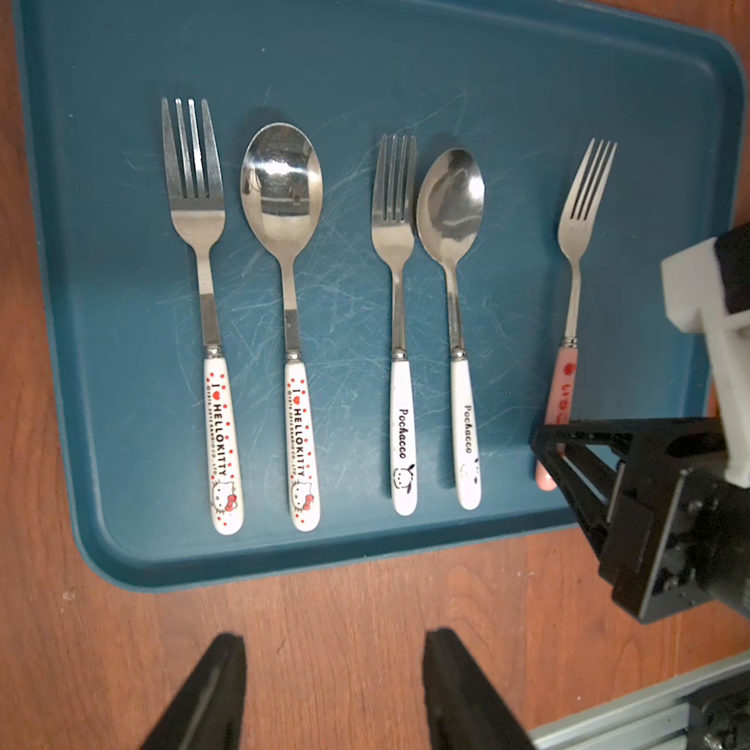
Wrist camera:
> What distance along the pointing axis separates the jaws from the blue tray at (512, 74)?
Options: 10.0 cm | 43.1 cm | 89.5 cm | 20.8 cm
20.8 cm
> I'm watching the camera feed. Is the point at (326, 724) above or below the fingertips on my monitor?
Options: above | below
below
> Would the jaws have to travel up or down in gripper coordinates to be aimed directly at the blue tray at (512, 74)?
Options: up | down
up
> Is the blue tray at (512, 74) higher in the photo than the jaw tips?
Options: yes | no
yes
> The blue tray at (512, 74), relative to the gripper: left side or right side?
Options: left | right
right
